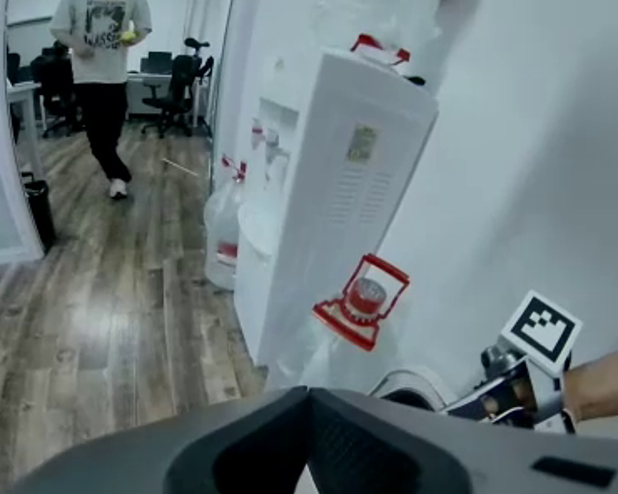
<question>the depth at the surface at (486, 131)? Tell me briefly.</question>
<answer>38.4 centimeters, roughly.</answer>
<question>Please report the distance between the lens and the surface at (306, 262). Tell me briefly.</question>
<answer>56.1 centimeters, roughly.</answer>
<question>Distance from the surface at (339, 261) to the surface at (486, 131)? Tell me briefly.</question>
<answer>Best guess: 41.4 centimeters.</answer>
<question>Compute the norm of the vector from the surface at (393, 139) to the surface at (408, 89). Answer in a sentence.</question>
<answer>I'd say 9.7 centimeters.</answer>
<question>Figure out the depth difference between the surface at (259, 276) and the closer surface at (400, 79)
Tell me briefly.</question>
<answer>Around 22.6 centimeters, I think.</answer>
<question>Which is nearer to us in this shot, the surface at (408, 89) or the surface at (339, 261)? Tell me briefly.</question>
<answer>Closer: the surface at (408, 89)</answer>
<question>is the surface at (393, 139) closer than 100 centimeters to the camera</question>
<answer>yep</answer>
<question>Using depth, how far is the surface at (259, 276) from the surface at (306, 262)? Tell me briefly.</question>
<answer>~13.4 centimeters</answer>
